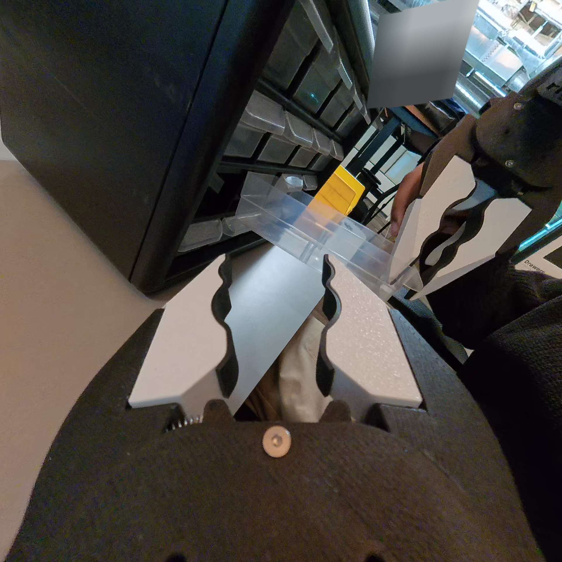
How far is the spot at (243, 142) from where the picture was taken, in centimetres? Answer: approximately 15.0 cm
Say the depth of the spot at (241, 147). [centimetres] Answer: approximately 15.3 cm
How far away does the spot at (507, 60) sit from the point where this was shot, in centimetres? Answer: approximately 347.0 cm
Tell me how far into the scene the spot at (272, 203) sits, measured from the camera. [centimetres] Answer: approximately 17.7 cm
If I'm looking through this camera, how far away is the spot at (315, 250), in centimetres? Answer: approximately 17.4 cm
